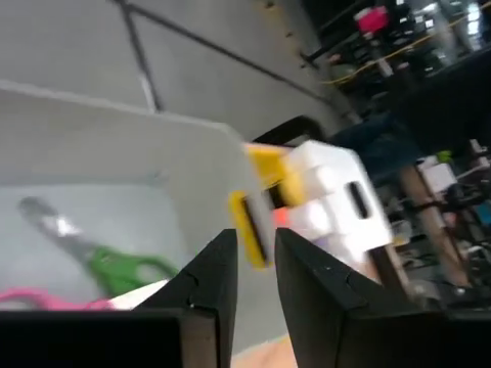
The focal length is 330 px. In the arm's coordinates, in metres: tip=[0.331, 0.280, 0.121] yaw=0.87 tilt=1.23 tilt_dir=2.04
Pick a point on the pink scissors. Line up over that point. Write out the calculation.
Pink scissors: at (36, 296)
Spot straight below the gripper: (72, 327)
Offset right in the picture ≈ -0.024 m
Offset up in the picture ≈ 0.008 m
Picture right, in the arm's axes = (cos(yaw), sin(yaw)) = (cos(0.87), sin(0.87)) = (0.645, 0.764)
Picture up, in the arm's axes = (-sin(yaw), cos(yaw)) = (-0.764, 0.645)
Move = offset right × picture right + offset up × picture up = -0.024 × (0.645, 0.764) + 0.008 × (-0.764, 0.645) = (-0.022, -0.013) m
Target = tip + move = (0.331, 0.280) + (-0.022, -0.013) = (0.309, 0.267) m
Distance to move = √((-0.022)² + (-0.013)²) = 0.026 m
Lined up already (within 0.02 m)? 0.026 ≥ 0.02, so no
